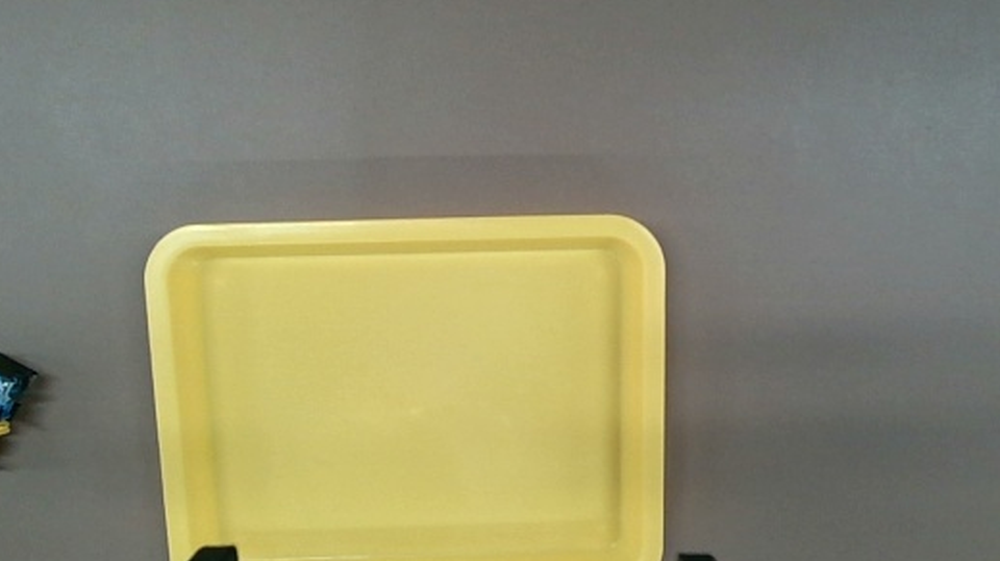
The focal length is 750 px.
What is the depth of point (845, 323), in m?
0.52
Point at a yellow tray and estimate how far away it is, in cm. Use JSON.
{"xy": [408, 410], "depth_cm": 51.4}
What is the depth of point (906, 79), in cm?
49.5
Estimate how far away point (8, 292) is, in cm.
49.8
